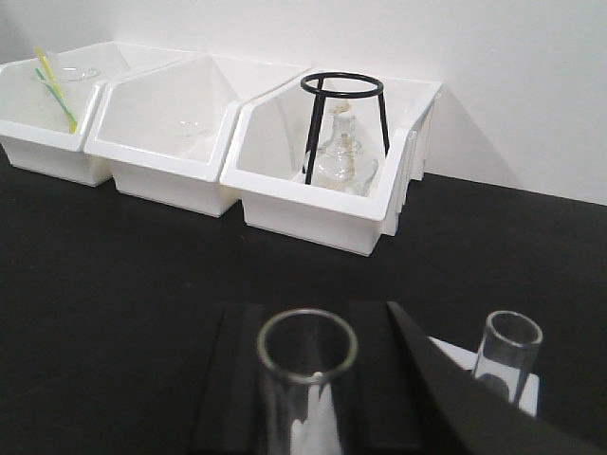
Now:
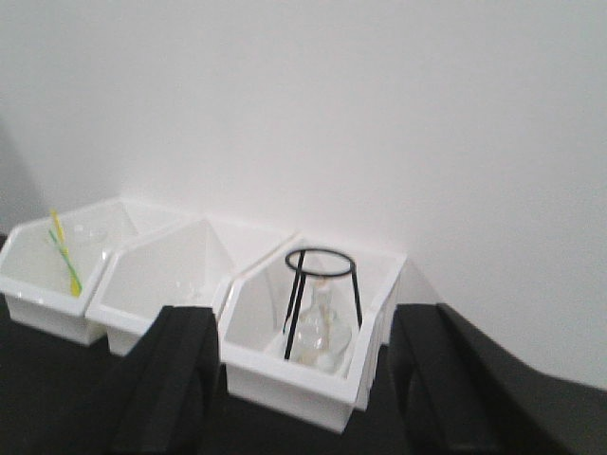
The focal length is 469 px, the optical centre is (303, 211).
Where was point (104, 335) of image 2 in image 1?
[110, 175]
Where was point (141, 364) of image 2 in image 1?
on the gripper
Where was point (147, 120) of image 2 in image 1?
out of view
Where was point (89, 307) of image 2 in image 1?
[86, 142]
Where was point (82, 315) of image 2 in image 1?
[80, 150]
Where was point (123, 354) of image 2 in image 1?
[132, 194]
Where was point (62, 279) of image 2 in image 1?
[58, 123]
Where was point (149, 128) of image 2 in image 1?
out of view
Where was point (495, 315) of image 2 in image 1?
[540, 142]
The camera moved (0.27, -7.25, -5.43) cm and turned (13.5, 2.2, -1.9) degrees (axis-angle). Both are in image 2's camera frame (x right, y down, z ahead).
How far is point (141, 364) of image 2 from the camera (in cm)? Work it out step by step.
Same point in image 1: it moves with the camera, so can't triangulate
Estimated depth: about 8.7 cm
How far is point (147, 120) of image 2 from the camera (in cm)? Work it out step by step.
Same point in image 1: out of view, so can't triangulate
Estimated depth: about 71.6 cm
